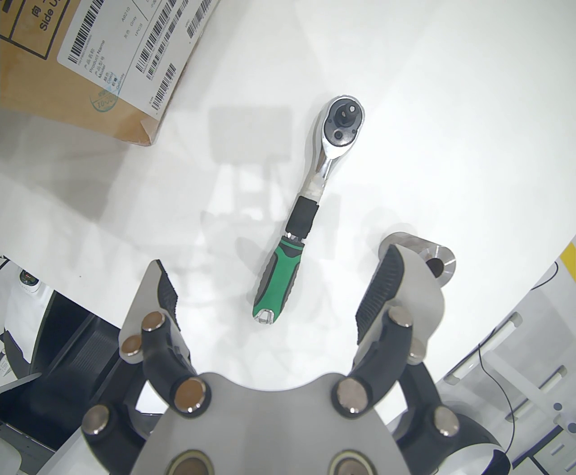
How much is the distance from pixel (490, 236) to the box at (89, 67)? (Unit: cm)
about 33.5 centimeters
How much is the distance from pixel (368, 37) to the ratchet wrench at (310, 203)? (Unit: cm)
about 14.2 centimeters
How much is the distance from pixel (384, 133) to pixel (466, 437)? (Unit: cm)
about 148.8 centimeters
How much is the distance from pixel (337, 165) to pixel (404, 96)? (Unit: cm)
about 8.0 centimeters
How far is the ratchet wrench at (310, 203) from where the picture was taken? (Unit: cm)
about 18.2 centimeters
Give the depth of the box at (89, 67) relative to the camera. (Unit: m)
about 0.092 meters
